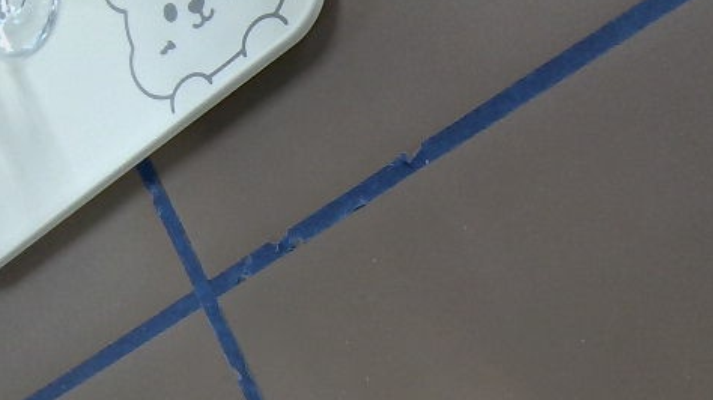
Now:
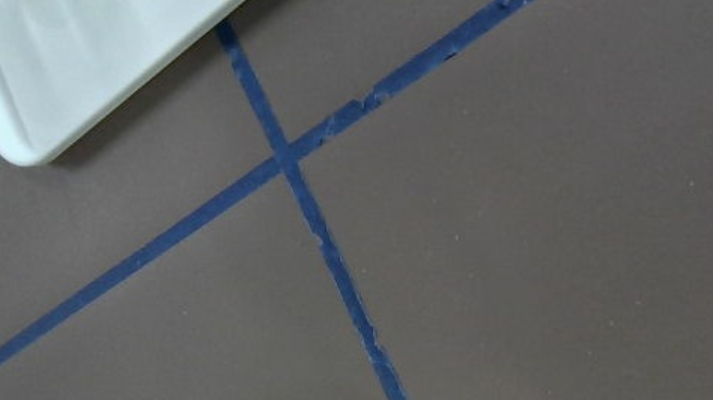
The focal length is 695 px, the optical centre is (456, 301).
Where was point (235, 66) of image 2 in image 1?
[156, 203]
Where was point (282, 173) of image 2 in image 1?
[201, 308]
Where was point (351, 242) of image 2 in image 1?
[268, 378]
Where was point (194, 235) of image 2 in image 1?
[118, 363]
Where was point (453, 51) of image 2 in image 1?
[362, 203]
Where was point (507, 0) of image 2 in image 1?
[411, 159]
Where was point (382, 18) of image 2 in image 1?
[295, 168]
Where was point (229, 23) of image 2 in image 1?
[150, 162]
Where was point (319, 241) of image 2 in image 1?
[238, 375]
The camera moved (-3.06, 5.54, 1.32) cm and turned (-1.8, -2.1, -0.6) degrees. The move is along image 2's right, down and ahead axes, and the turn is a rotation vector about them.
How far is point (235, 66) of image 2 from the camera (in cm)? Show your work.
Same point in image 1: (156, 203)
Lens distortion: small
With the camera's turn undone = (156, 203) rotated by (1.8, 2.1, 0.6) degrees = (186, 179)
Shift in y = 179 - 66 = 113 px
Pixels from centre = 179 - 301 = -122 px
Depth = (focal length * move down - pixels from centre * move ahead) / shift = (695 * 5.54 - (-122) * 1.32) / 113 = (3850.3 - (-161.04)) / 113 = 4011.34 / 113 = 35.5 cm
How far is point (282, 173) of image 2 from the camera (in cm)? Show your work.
Same point in image 1: (201, 308)
Lens distortion: small
With the camera's turn undone = (201, 308) rotated by (1.8, 2.1, 0.6) degrees = (230, 284)
Shift in y = 284 - 173 = 111 px
Pixels from centre = 284 - 301 = -17 px
Depth = (focal length * move down - pixels from centre * move ahead) / shift = (695 * 5.54 - (-17) * 1.32) / 111 = (3850.3 - (-22.44)) / 111 = 3872.74 / 111 = 34.9 cm
